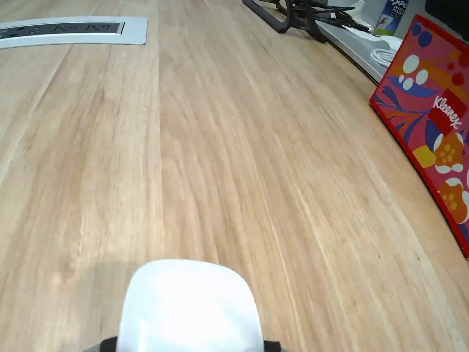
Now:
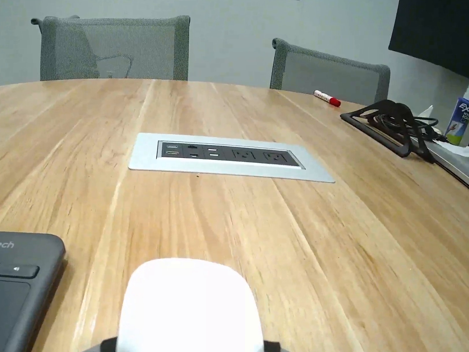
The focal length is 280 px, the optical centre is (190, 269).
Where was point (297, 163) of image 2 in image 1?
[118, 30]
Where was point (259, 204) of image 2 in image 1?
[32, 65]
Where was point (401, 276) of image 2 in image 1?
[124, 114]
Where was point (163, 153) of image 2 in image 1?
out of view
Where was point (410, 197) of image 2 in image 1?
[237, 58]
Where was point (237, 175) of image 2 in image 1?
[38, 45]
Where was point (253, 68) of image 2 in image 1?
out of view
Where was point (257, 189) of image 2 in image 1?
[45, 54]
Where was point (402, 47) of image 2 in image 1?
out of view
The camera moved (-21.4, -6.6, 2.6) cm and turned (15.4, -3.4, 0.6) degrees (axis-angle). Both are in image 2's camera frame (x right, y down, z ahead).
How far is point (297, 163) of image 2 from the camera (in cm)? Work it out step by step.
Same point in image 1: (118, 30)
Lens distortion: too large to triangulate
Depth ≈ 36.0 cm
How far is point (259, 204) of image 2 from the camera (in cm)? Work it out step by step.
Same point in image 1: (32, 65)
Lens distortion: too large to triangulate
Depth ≈ 27.4 cm
